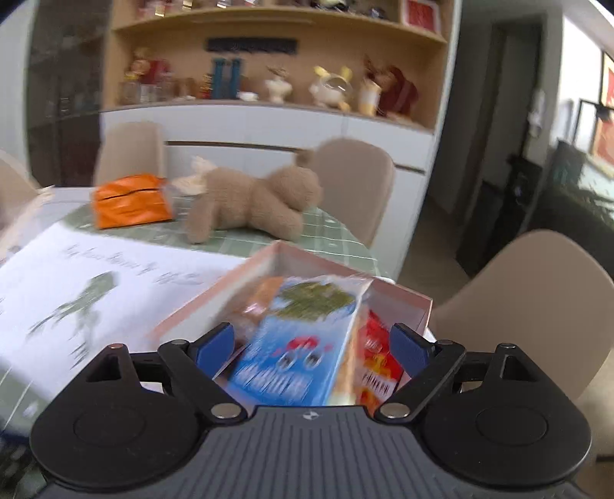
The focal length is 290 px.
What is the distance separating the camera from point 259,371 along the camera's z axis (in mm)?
201

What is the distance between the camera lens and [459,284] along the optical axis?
1.856 meters

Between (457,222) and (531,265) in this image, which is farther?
(457,222)

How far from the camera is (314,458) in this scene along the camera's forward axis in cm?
4.3

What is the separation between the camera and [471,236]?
76.98 inches

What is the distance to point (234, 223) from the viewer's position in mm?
458

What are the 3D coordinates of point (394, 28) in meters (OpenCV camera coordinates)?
(0.390, -1.071, 0.964)

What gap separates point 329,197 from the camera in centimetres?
88.8

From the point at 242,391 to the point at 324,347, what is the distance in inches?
2.68

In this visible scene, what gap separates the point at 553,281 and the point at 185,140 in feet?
4.707

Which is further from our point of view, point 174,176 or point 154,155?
point 174,176

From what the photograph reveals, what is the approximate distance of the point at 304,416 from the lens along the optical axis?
5.6 centimetres

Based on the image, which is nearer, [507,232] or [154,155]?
[154,155]

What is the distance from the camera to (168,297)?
318mm

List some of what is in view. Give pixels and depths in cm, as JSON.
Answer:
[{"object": "red packet", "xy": [378, 369], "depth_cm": 23.6}, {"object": "blue packet", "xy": [296, 346], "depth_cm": 20.9}]

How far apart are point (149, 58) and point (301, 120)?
1019 mm

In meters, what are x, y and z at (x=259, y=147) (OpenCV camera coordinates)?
(-0.224, -0.497, 1.189)

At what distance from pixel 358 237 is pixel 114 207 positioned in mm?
615
